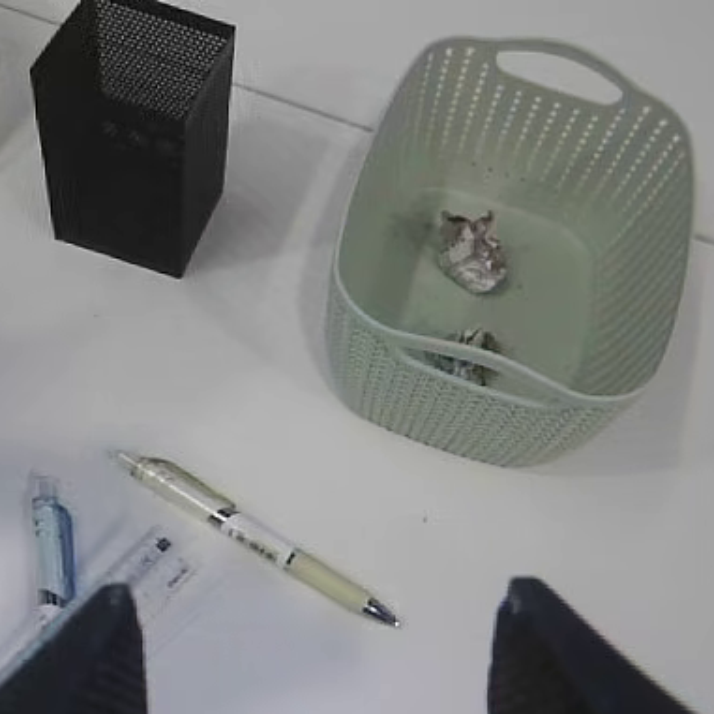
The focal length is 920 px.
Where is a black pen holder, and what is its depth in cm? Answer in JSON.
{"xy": [135, 75], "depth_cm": 47.2}
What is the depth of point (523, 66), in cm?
62.3
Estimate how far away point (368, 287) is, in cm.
49.9
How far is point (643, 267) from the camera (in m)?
0.472
